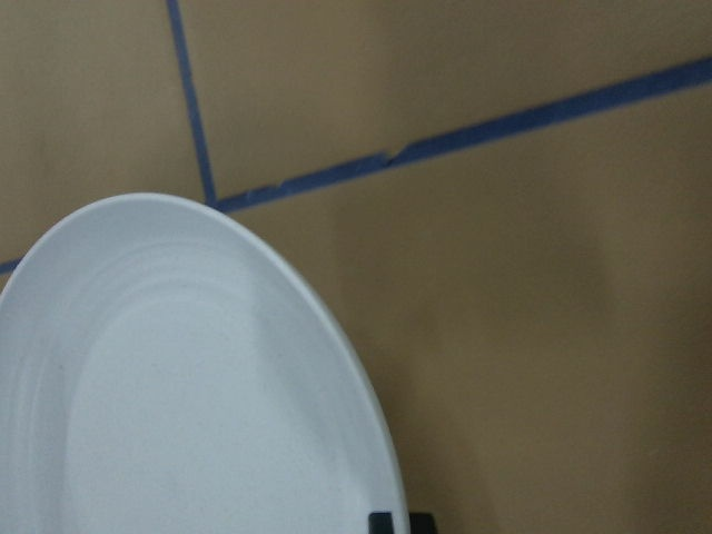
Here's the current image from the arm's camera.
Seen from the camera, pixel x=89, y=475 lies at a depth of 0.227 meters.
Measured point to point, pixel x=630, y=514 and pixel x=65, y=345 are 0.257 meters apart.
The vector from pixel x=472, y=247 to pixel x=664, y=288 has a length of 0.081 meters.
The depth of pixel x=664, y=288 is 0.206 meters.
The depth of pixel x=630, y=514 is 0.220 meters.
